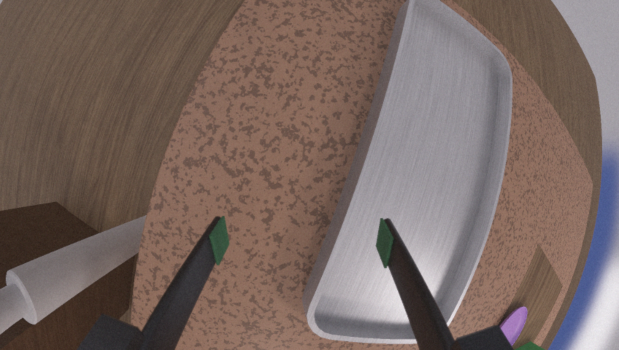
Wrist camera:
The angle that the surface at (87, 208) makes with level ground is 0°.
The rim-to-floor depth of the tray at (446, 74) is 2.3cm.
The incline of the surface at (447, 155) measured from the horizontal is 0°.
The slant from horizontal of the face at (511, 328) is 0°.
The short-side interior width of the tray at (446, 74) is 17.0cm.
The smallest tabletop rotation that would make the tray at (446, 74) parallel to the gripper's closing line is 70°.
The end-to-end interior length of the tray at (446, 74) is 37.5cm.
